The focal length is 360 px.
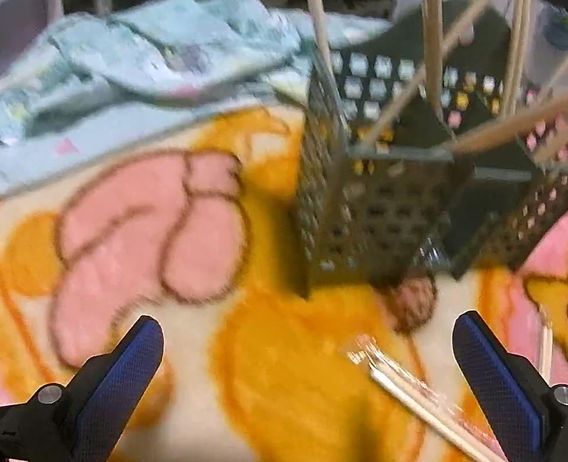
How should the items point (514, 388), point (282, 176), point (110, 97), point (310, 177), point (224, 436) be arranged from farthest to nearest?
point (110, 97)
point (282, 176)
point (310, 177)
point (224, 436)
point (514, 388)

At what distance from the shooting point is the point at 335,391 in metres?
0.174

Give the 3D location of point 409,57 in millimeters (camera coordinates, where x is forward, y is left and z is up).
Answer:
(168, -67, 94)

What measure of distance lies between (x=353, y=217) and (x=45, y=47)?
18.15 inches

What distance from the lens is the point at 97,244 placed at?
0.698 feet

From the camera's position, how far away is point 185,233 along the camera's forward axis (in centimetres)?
22.5

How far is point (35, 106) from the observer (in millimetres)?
240

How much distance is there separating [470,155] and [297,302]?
4.85 inches

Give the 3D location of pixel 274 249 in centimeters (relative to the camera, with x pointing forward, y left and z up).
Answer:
(22.5, 0.6, -1.2)

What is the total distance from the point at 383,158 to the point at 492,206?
3.39 inches

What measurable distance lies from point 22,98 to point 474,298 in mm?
442

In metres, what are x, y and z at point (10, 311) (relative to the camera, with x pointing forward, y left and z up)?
(0.174, 0.174, -0.051)

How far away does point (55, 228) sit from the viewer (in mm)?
215

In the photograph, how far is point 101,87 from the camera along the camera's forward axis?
27.4cm

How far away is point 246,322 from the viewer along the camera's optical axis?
193 mm

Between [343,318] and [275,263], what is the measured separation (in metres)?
0.053

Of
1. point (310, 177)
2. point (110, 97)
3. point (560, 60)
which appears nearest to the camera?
point (310, 177)

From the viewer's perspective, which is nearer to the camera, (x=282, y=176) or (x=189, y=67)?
(x=282, y=176)

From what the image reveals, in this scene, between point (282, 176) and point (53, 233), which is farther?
point (282, 176)

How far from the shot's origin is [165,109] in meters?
0.294

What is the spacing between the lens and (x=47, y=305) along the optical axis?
18.2cm

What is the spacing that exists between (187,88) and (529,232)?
294 mm

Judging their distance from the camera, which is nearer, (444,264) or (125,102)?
(444,264)
